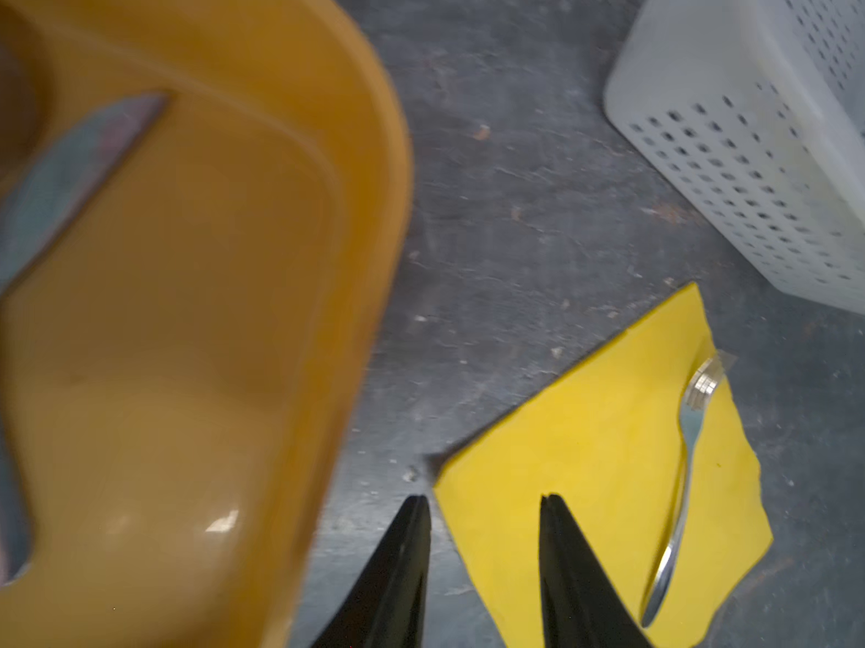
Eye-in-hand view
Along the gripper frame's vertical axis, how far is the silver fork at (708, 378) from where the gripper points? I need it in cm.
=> The gripper should go 6 cm down.
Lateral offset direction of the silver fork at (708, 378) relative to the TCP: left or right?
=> Should be right.
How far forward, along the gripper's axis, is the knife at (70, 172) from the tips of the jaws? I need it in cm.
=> About 7 cm along the axis.
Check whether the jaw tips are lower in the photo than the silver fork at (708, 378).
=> Yes.
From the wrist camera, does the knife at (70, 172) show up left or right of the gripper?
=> Looks like left.
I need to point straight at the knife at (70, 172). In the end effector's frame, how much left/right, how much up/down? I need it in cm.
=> It's 13 cm left and 7 cm up.
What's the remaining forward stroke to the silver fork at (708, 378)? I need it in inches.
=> Close to 5 in.
